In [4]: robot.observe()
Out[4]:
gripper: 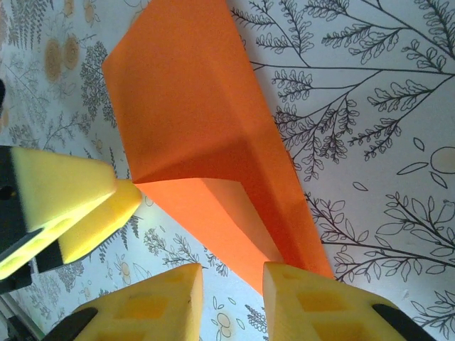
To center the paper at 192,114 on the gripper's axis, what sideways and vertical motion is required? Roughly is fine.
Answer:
Left by 0.02 m, up by 0.04 m
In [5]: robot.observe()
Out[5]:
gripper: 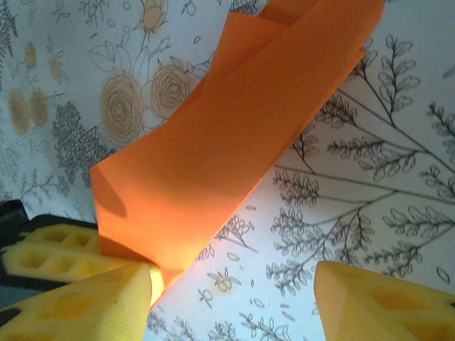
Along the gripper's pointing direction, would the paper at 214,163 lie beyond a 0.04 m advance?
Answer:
No
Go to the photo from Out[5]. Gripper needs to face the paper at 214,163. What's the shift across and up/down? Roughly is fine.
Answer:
Left by 0.01 m, up by 0.03 m
